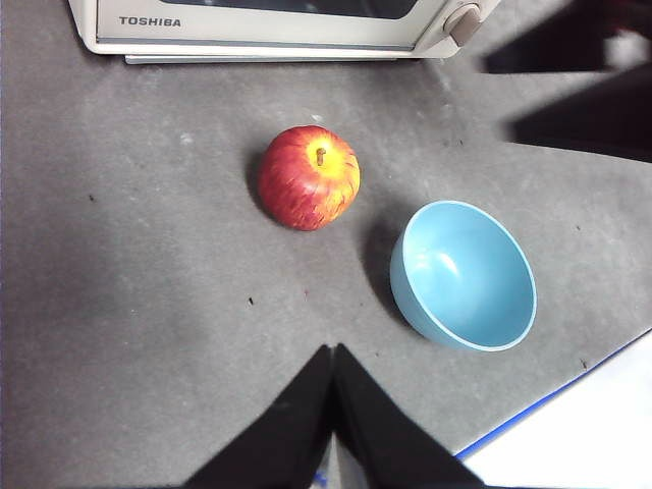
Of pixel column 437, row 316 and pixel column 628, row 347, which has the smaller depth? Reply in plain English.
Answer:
Comparing pixel column 437, row 316 with pixel column 628, row 347, the nearer to the camera is pixel column 437, row 316.
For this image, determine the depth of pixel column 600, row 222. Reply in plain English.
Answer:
The range from the camera to pixel column 600, row 222 is 21.7 in.
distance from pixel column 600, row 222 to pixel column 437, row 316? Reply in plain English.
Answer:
The distance of pixel column 600, row 222 from pixel column 437, row 316 is about 11.6 in.
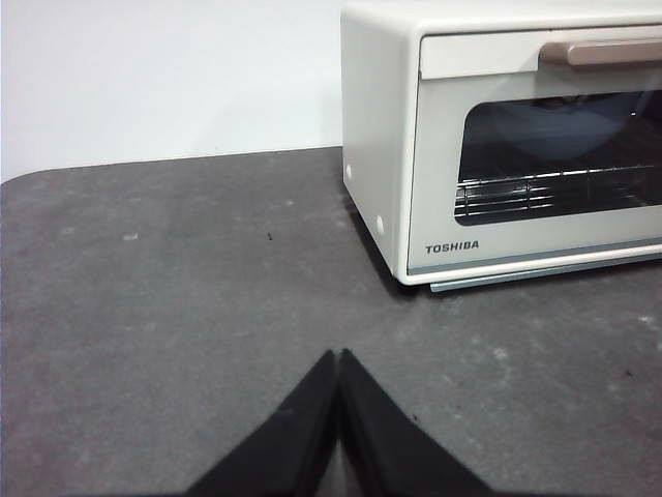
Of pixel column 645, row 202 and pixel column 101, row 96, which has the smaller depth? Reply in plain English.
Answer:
Comparing pixel column 645, row 202 with pixel column 101, row 96, the nearer to the camera is pixel column 645, row 202.
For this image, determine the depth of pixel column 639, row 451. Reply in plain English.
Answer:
The range from the camera to pixel column 639, row 451 is 10.2 in.
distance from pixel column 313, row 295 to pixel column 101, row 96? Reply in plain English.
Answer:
The distance of pixel column 313, row 295 from pixel column 101, row 96 is about 18.3 in.
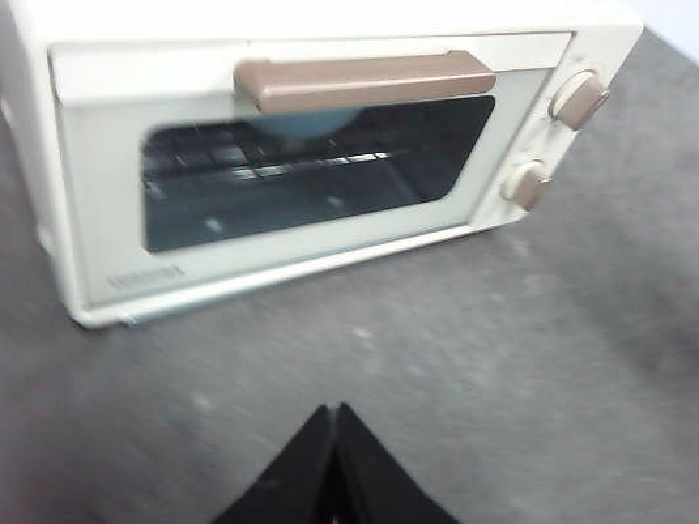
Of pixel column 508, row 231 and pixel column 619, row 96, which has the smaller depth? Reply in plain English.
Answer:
Comparing pixel column 508, row 231 with pixel column 619, row 96, the nearer to the camera is pixel column 508, row 231.
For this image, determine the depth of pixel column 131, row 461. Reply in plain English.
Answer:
The range from the camera to pixel column 131, row 461 is 12.8 in.
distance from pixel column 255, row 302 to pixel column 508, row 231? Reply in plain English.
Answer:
The distance of pixel column 255, row 302 from pixel column 508, row 231 is about 10.1 in.
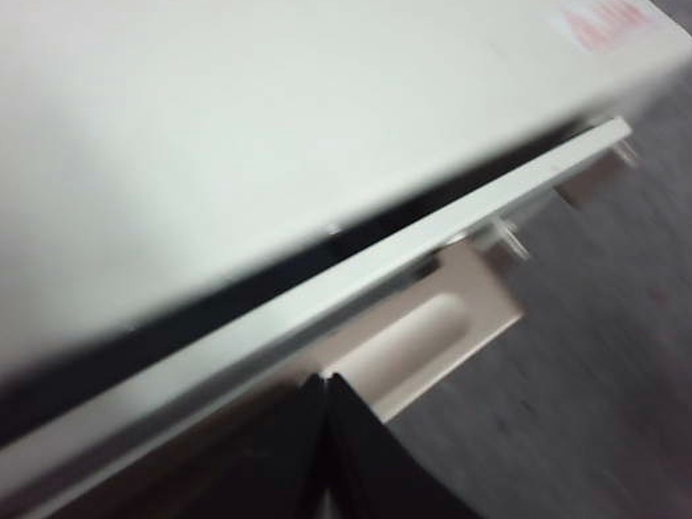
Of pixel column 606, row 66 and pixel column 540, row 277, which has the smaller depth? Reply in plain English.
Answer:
Comparing pixel column 606, row 66 with pixel column 540, row 277, the nearer to the camera is pixel column 606, row 66.
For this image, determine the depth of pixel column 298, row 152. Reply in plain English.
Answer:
The range from the camera to pixel column 298, row 152 is 5.3 in.
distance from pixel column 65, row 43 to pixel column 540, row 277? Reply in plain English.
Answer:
The distance of pixel column 65, row 43 from pixel column 540, row 277 is about 14.2 in.
